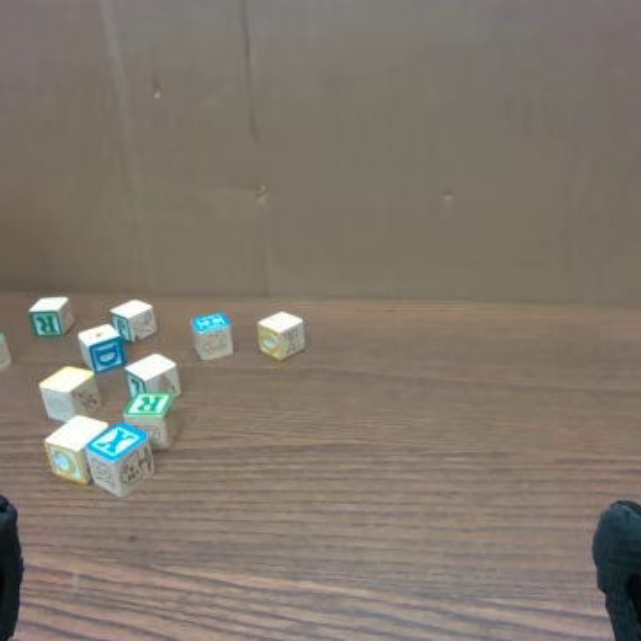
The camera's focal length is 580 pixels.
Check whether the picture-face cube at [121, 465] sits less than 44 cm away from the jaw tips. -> Yes
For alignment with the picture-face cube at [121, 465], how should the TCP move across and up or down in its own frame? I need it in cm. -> left 12.6 and down 16.3
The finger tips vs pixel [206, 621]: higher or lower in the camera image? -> Higher
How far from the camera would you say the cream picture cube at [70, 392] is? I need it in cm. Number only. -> 43.4
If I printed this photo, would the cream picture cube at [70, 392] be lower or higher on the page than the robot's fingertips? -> Higher
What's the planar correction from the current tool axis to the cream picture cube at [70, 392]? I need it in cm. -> left 19.0 and down 16.0
